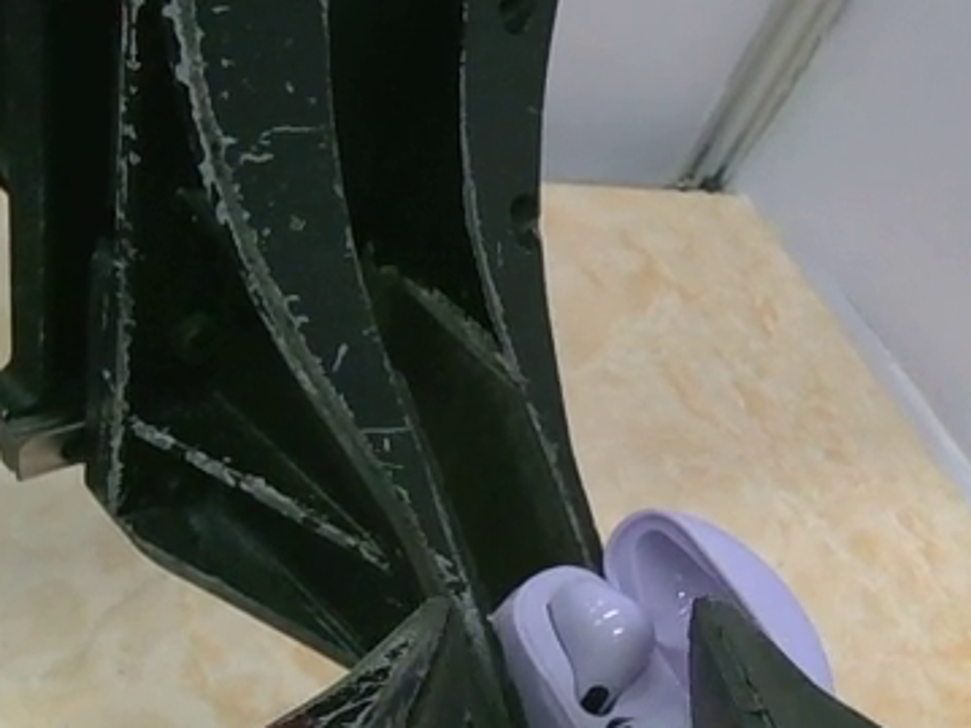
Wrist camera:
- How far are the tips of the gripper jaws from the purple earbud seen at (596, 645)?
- About 0.004 m straight-line.
